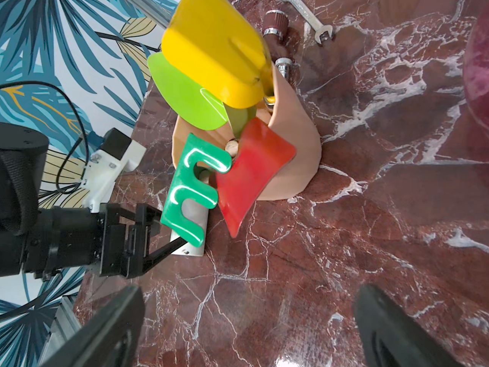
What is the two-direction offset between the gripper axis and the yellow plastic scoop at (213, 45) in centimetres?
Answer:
2.5 left, 7.0 up
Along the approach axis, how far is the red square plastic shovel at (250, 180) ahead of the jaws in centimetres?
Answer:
8.0
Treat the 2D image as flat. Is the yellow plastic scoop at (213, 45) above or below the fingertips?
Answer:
above
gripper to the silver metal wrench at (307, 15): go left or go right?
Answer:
right
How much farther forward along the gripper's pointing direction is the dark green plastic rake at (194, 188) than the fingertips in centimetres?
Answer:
10.1
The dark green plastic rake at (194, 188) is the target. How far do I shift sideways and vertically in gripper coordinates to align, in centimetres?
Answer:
4.2 left, 2.3 down
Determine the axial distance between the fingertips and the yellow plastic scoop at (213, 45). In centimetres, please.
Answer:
11.9
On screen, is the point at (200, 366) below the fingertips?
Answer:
yes
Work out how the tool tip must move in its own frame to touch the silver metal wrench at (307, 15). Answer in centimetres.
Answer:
8.3 right, 8.6 up, 36.0 forward
